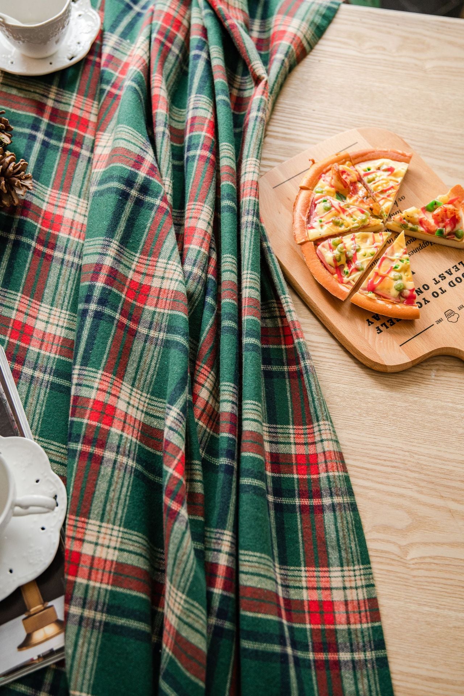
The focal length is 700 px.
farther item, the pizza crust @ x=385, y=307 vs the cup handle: The pizza crust.
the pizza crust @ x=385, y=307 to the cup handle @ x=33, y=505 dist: 38.8 cm.
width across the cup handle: 1.5 cm.
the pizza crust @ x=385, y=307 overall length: 7.1 cm.
